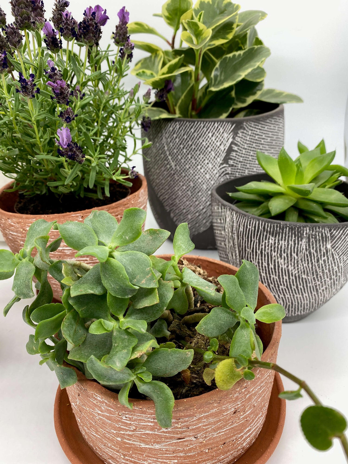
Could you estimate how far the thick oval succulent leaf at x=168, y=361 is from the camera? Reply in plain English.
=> The camera is separated from the thick oval succulent leaf at x=168, y=361 by 15.8 in.
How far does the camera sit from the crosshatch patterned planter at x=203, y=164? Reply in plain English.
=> From the lens, the crosshatch patterned planter at x=203, y=164 is about 26.9 in away.
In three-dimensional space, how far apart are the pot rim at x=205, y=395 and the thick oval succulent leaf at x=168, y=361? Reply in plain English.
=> In the real scene, the pot rim at x=205, y=395 and the thick oval succulent leaf at x=168, y=361 are separated by 1.4 in, point to point.
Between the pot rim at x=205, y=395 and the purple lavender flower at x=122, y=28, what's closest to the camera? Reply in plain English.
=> Looking at the pot rim at x=205, y=395 and the purple lavender flower at x=122, y=28, what sits nearer the lens is the pot rim.
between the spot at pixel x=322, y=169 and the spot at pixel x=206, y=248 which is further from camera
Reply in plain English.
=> Of the spot at pixel x=322, y=169 and the spot at pixel x=206, y=248, the more distant from the viewpoint is the spot at pixel x=206, y=248.
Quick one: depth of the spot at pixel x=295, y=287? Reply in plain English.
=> From the viewpoint of this photo, the spot at pixel x=295, y=287 is 22.6 in away.
